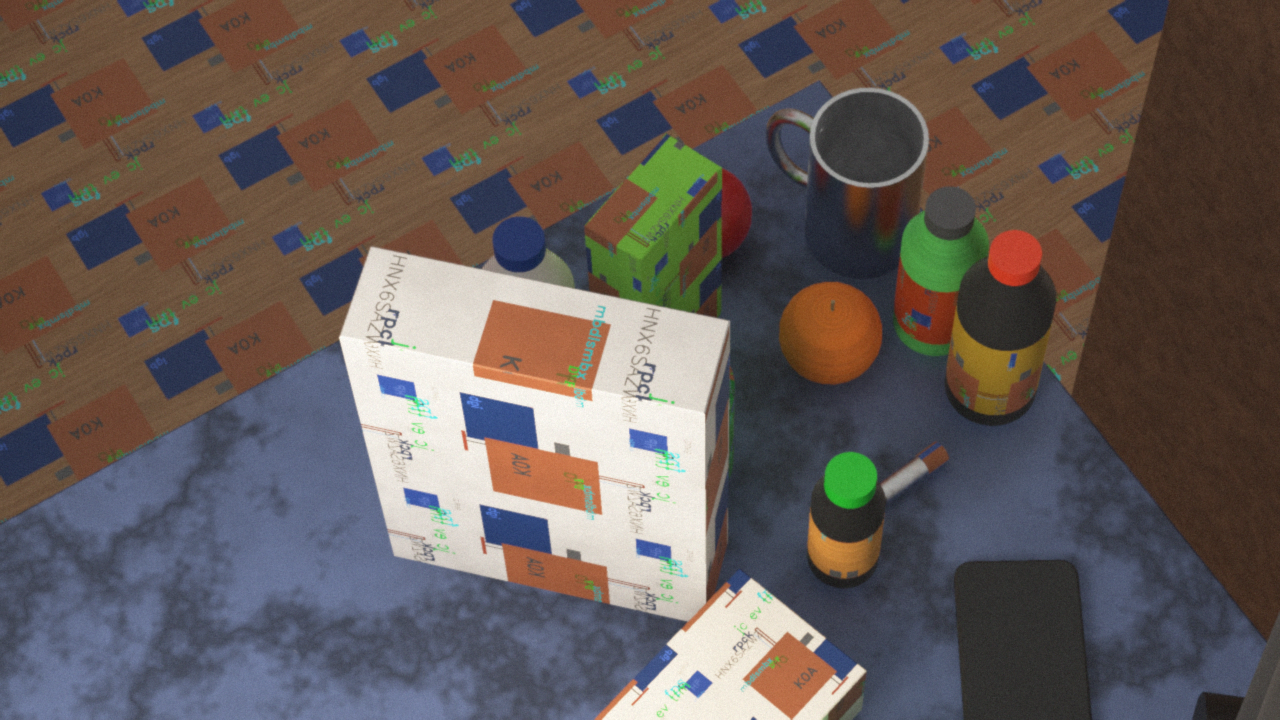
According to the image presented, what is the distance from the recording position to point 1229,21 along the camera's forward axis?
2.002 metres

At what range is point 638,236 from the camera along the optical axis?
1573 millimetres

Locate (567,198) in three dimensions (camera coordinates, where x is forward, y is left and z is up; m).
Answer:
(2.883, 0.077, 0.171)

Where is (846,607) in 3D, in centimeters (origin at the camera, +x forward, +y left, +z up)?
(164.9, -12.5, -15.0)

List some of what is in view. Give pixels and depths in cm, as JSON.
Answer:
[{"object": "box", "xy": [661, 233], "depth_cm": 157.4}, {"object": "bottle", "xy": [1000, 332], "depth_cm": 160.3}]

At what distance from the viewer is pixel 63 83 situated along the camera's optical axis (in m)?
2.969

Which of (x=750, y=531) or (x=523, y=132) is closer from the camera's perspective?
(x=750, y=531)

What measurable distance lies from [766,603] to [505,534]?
0.520 feet

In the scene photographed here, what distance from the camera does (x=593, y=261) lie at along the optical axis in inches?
63.30

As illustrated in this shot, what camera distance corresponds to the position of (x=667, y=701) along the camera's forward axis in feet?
5.107

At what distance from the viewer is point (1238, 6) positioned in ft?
6.495

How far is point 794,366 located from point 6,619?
0.508 m

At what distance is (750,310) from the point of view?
1749mm

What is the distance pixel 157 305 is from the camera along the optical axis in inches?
111.53

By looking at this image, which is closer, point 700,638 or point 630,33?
point 700,638

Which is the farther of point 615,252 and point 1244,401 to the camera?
point 1244,401

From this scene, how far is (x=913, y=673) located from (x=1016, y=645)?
0.064 metres

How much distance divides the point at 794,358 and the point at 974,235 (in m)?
0.139
